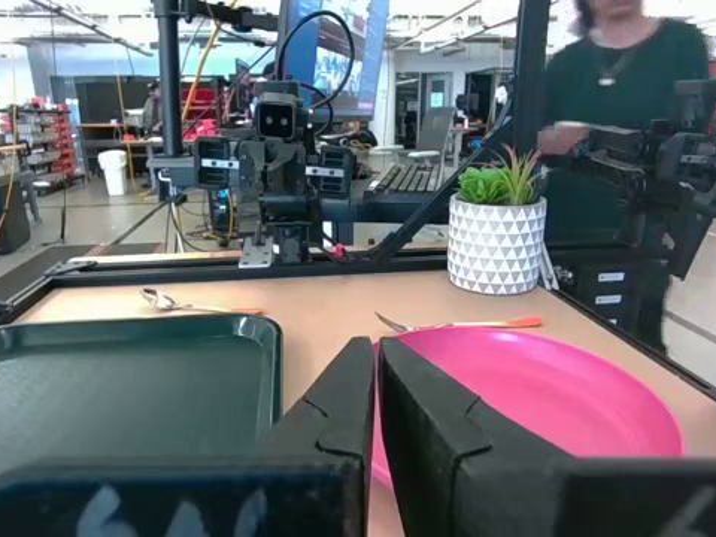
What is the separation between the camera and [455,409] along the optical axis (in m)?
0.07

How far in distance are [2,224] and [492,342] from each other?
4.07 meters

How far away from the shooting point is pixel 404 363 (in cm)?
8.9

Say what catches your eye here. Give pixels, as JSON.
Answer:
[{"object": "person", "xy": [625, 90]}]

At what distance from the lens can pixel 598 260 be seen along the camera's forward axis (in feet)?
2.68

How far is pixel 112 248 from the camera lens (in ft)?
10.96

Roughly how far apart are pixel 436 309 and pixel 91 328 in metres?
0.41

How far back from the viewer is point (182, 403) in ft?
1.37

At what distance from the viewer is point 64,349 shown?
0.51m

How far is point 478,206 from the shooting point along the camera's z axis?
2.138ft

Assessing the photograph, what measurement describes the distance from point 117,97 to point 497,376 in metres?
5.06

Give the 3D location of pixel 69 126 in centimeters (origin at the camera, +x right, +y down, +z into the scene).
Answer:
(-275.0, -135.8, 443.3)

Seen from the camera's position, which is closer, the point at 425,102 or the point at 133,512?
the point at 133,512

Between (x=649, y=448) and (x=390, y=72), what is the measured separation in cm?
451.4

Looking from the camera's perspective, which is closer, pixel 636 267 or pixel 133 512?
pixel 133 512

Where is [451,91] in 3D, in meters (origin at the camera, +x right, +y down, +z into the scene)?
(0.831, -1.587, 4.395)

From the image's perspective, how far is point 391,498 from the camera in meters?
0.32

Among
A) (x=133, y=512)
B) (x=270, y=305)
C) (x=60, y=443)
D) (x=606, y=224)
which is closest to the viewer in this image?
(x=133, y=512)
